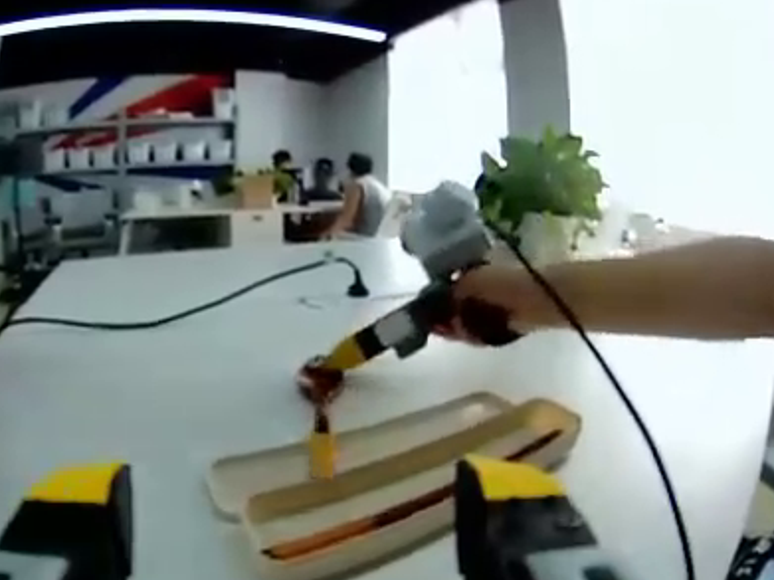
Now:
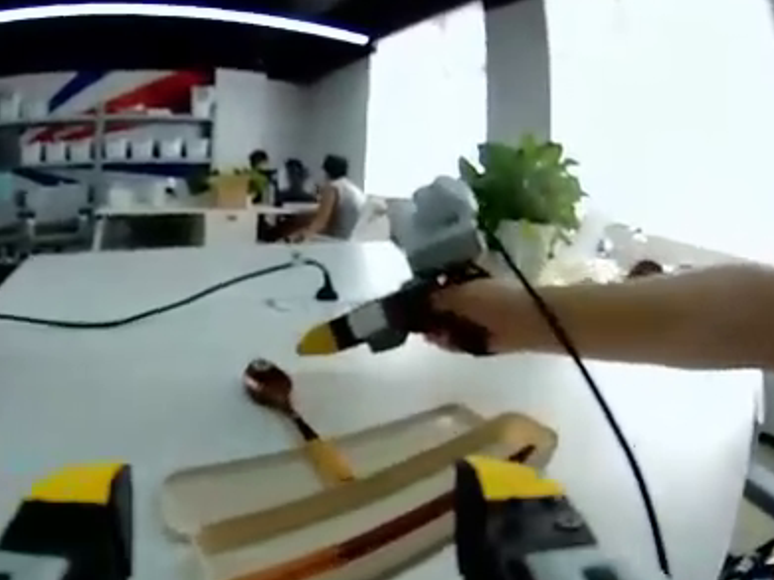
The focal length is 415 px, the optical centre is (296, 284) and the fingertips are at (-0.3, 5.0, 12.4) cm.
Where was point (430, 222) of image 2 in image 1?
[439, 225]
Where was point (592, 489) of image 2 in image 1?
[615, 470]
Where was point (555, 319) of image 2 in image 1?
[567, 308]
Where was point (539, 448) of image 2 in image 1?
[565, 432]
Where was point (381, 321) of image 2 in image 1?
[407, 327]
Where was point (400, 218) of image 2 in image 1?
[410, 222]
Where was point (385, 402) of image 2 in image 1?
[415, 393]
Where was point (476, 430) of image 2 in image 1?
[503, 416]
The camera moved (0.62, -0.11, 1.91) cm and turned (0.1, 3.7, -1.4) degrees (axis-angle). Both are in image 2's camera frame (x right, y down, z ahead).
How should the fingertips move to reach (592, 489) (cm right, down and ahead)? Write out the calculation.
In image 1: (615, 470)
Lens distortion: too large to triangulate
Depth by eye ≈ 19.3 cm
Right of the camera ≈ 19.3 cm
Down from the camera ≈ 13.4 cm
From the fingertips = (right, down, depth) - fingertips = (19.3, 13.4, 19.3) - (-0.3, 5.0, 12.4) = (19.6, 8.4, 6.9) cm
If I closed now, would that point be between the fingertips? no
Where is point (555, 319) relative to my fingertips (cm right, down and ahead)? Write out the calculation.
In image 1: (567, 308)
Lens distortion: too large to triangulate
Depth by eye ≈ 23.8 cm
Right of the camera ≈ 17.3 cm
Down from the camera ≈ 2.4 cm
From the fingertips = (right, down, depth) - fingertips = (17.3, 2.4, 23.8) - (-0.3, 5.0, 12.4) = (17.6, -2.6, 11.4) cm
If I closed now, would that point be between the fingertips? no
